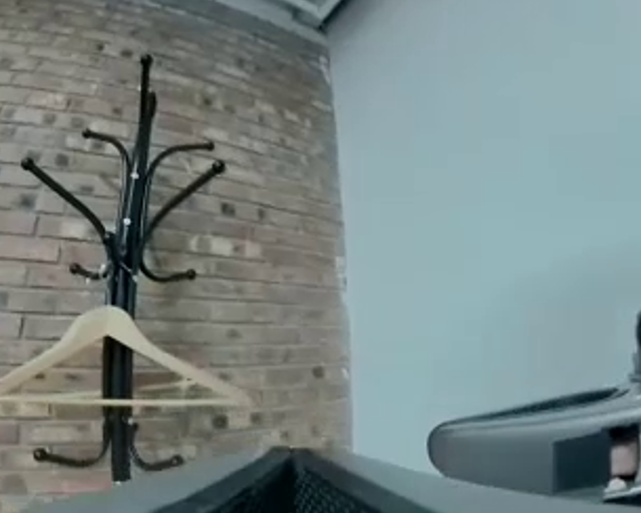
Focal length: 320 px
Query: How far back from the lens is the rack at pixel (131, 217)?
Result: 486 mm
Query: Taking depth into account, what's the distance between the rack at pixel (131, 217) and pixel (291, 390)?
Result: 598 mm
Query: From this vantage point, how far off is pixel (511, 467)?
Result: 93 mm
